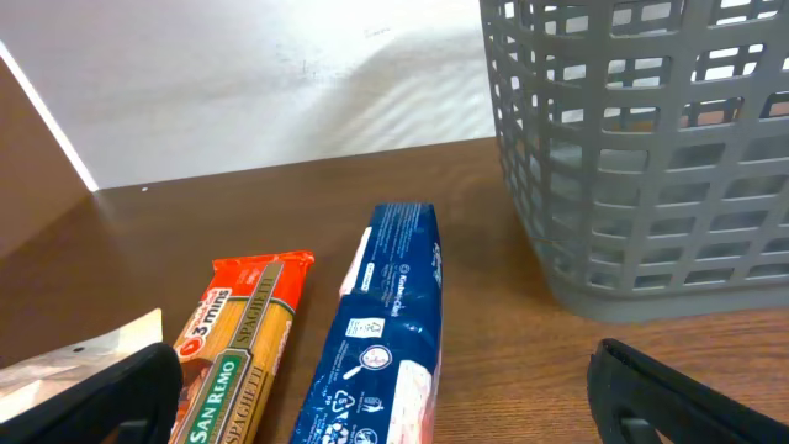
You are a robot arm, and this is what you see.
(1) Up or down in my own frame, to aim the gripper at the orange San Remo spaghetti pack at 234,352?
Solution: In the gripper's own frame, pointing straight at the orange San Remo spaghetti pack at 234,352 requires the gripper to move down.
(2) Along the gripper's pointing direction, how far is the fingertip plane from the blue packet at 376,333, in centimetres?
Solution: 10.8 cm more.
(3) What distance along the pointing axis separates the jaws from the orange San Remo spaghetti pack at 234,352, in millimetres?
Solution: About 147 mm along the axis.
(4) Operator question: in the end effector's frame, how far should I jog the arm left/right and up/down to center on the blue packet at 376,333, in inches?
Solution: Aligning the claw with the blue packet at 376,333 in the end effector's frame takes 0.4 in left and 3.4 in down.
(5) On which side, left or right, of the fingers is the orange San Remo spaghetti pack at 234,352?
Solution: Left, judging by the image.
